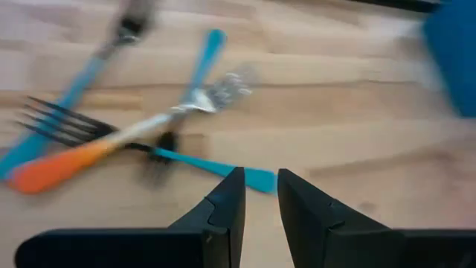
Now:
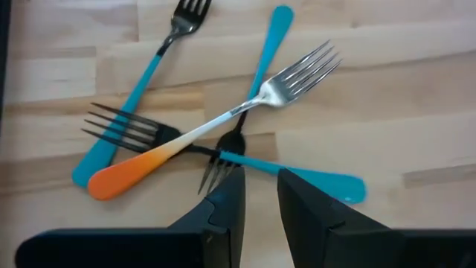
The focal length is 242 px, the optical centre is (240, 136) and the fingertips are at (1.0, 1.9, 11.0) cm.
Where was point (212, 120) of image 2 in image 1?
[150, 121]
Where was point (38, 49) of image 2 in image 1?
out of view
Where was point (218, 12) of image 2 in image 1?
[158, 28]
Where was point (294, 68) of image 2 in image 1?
[225, 81]
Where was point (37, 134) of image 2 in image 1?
out of view
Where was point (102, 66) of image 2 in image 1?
[37, 62]
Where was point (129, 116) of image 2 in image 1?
[65, 112]
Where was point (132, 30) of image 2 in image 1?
[72, 31]
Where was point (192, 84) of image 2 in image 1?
[130, 87]
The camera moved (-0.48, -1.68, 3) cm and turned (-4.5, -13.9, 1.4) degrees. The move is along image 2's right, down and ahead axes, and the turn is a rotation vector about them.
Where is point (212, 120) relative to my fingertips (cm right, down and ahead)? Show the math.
Same point in image 1: (150, 121)
Lens distortion: small, but the point shifts too little to triangulate reliably
Depth ≈ 18.8 cm
Right of the camera = (x − centre x) × depth ÷ focal length = (212 − 240) × 18.8 ÷ 242 = -2.2 cm
Down from the camera = (y − centre y) × depth ÷ focal length = (120 − 136) × 18.8 ÷ 242 = -1.2 cm
Offset = (right, down, depth) − fingertips = (-2.2, -1.2, 18.8) − (1.0, 1.9, 11.0) = (-3.2, -3.1, 7.8) cm
Between the fingers? no
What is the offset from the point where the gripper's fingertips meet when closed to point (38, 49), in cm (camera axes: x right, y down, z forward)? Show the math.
Same point in image 1: out of view, so can't triangulate
Depth ≈ 19.6 cm
Right of the camera ≈ -16.6 cm
Down from the camera ≈ -7.1 cm
Offset = (right, down, depth) − fingertips = (-16.6, -7.1, 19.6) − (1.0, 1.9, 11.0) = (-17.6, -9.0, 8.6) cm
Between the fingers? no
